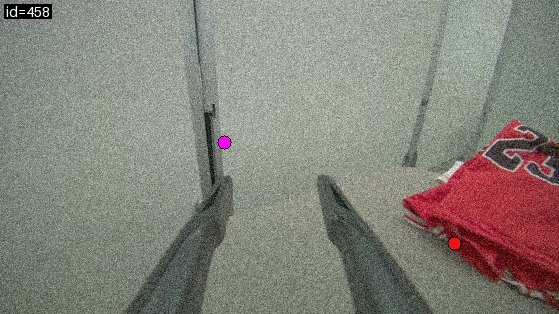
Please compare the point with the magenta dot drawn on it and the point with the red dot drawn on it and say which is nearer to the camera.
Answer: Comparing the point with the magenta dot drawn on it and the point with the red dot drawn on it, the smaller distance from the camera belongs to the point with the red dot drawn on it.
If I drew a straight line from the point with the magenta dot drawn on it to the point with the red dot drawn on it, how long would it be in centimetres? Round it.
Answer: Between the point with the magenta dot drawn on it and the point with the red dot drawn on it, the distance is 54 cm.
